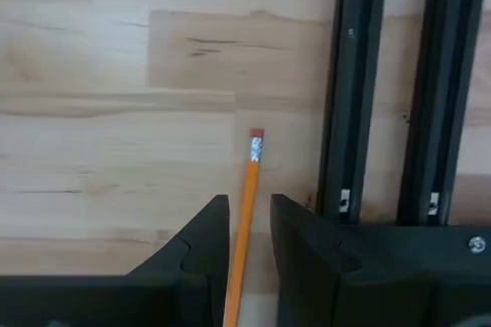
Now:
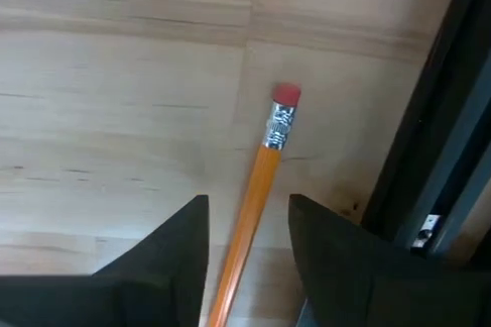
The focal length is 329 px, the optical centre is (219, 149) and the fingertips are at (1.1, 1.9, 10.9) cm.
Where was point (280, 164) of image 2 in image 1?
[260, 172]
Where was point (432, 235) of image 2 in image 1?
[349, 203]
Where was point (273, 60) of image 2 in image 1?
[249, 117]
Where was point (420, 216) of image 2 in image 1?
[338, 191]
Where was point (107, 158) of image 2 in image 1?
[168, 175]
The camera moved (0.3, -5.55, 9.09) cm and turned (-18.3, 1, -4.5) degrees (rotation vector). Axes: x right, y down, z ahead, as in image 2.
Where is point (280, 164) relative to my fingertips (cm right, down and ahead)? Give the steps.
Match in image 1: (260, 172)
Lens distortion: small
With the camera's turn undone = (260, 172) rotated by (18.3, -1, 4.5) degrees = (257, 68)
Shift in y = 68 - 164 = -96 px
Pixels from centre = 68 - 149 = -81 px
Depth = (focal length × move down - pixels from centre × move ahead) / shift = (329 × (-5.55) - (-81) × 9.09) / (-96) = (-1825.95 - (-736.29)) / (-96) = -1089.66 / (-96) = 11.4 cm
Right of the camera = (x - centre x) × depth / focal length = (280 - 219) × 11.4 / 329 = 2.1 cm
Down from the camera = (y - centre y) × depth / focal length = (164 - 149) × 11.4 / 329 = 0.5 cm
Offset = (right, down, depth) - fingertips = (2.1, 0.5, 11.4) - (1.1, 1.9, 10.9) = (1.0, -1.4, 0.5) cm
Between the fingers? maybe
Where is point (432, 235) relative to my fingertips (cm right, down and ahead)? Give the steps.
Match in image 1: (349, 203)
Lens distortion: small
With the camera's turn undone = (349, 203) rotated by (18.3, -1, 4.5) degrees = (341, 107)
Shift in y = 107 - 235 = -128 px
Pixels from centre = 107 - 149 = -42 px
Depth = (focal length × move down - pixels from centre × move ahead) / shift = (329 × (-5.55) - (-42) × 9.09) / (-128) = (-1825.95 - (-381.78)) / (-128) = -1444.17 / (-128) = 11.3 cm
Right of the camera = (x - centre x) × depth / focal length = (432 - 219) × 11.3 / 329 = 7.3 cm
Down from the camera = (y - centre y) × depth / focal length = (235 - 149) × 11.3 / 329 = 3.0 cm
Offset = (right, down, depth) - fingertips = (7.3, 3.0, 11.3) - (1.1, 1.9, 10.9) = (6.2, 1.1, 0.4) cm
Between the fingers? no
